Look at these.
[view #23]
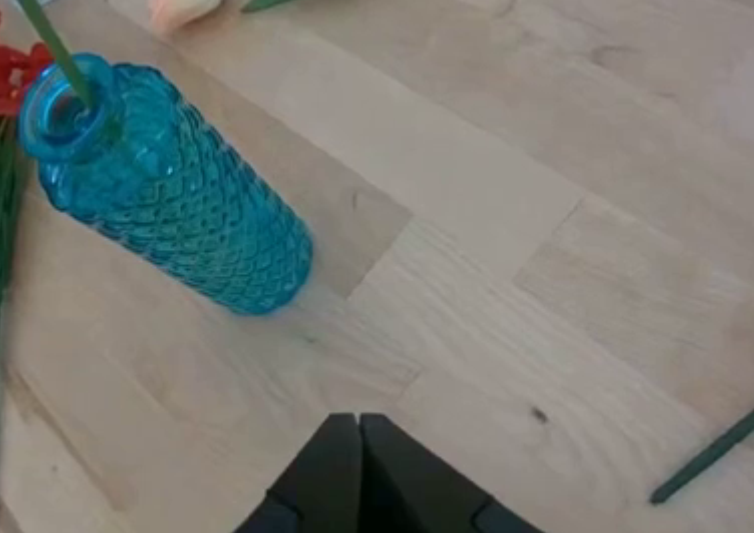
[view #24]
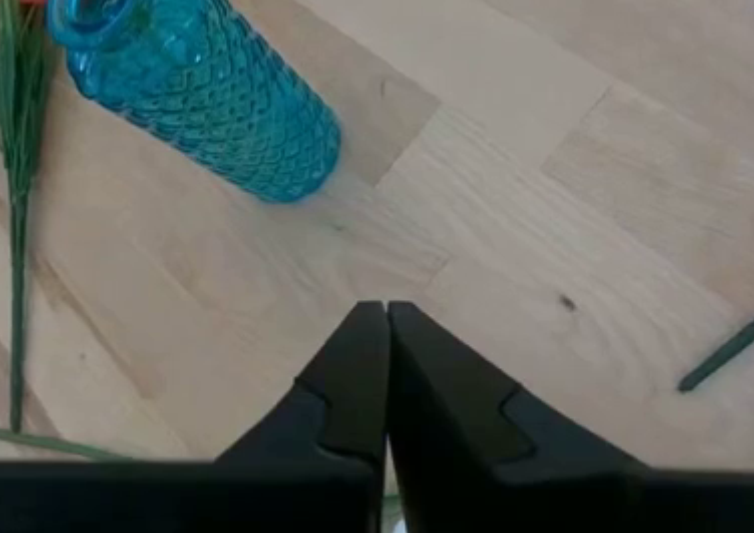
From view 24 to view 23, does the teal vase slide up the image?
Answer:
No
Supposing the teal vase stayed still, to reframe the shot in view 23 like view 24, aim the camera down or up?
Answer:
Down
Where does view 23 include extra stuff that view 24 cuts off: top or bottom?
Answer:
Top
